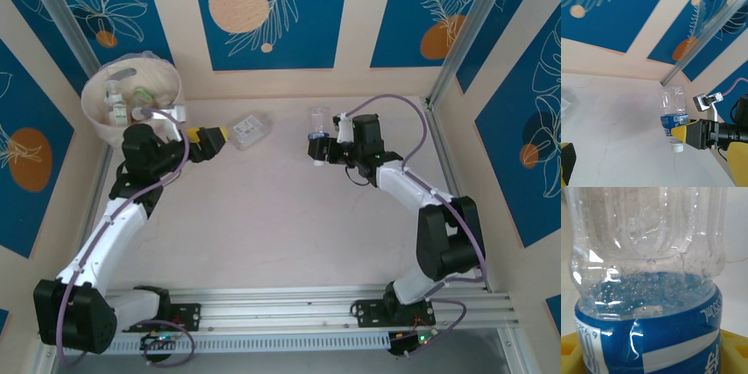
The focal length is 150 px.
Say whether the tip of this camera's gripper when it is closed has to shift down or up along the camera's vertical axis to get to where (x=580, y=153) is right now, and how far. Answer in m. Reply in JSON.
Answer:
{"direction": "down", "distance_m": 0.113}

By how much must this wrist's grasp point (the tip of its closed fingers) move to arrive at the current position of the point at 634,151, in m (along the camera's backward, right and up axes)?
(-0.380, -0.059, -0.146)

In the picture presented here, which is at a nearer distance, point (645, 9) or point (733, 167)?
point (733, 167)

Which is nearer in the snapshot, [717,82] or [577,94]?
[577,94]

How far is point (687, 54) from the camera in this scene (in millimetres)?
871

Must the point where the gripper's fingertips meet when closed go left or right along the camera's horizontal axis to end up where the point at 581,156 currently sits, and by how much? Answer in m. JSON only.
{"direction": "left", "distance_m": 0.176}

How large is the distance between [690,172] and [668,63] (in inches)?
21.26

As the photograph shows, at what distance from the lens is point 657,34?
2.057 ft

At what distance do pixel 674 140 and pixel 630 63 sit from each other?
16.80 inches

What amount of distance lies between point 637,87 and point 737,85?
0.48 meters

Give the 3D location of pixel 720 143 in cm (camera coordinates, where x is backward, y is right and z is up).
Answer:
(-34.3, 14.7, -11.0)

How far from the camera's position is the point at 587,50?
506 mm

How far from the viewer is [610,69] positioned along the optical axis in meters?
0.64

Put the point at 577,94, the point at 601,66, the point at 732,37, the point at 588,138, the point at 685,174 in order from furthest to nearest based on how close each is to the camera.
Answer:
the point at 732,37, the point at 601,66, the point at 685,174, the point at 577,94, the point at 588,138

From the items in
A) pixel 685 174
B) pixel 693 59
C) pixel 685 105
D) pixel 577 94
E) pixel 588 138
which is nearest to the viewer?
pixel 685 105

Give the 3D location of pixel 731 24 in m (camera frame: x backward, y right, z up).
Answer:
(-0.754, 0.374, 0.335)

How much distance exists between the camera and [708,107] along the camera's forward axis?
1.211ft

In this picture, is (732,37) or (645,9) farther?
(732,37)

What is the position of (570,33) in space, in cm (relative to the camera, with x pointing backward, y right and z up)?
(-43.1, -24.4, 17.4)

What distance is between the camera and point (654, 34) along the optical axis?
621 mm

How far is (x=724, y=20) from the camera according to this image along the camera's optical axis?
0.76m

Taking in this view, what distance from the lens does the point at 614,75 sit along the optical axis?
683 mm

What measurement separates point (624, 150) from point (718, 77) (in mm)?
594

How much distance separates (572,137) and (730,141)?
14.96 inches

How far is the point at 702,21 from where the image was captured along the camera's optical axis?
72.7 cm

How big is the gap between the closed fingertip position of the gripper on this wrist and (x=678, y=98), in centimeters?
27.8

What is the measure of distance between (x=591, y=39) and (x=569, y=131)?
0.942 ft
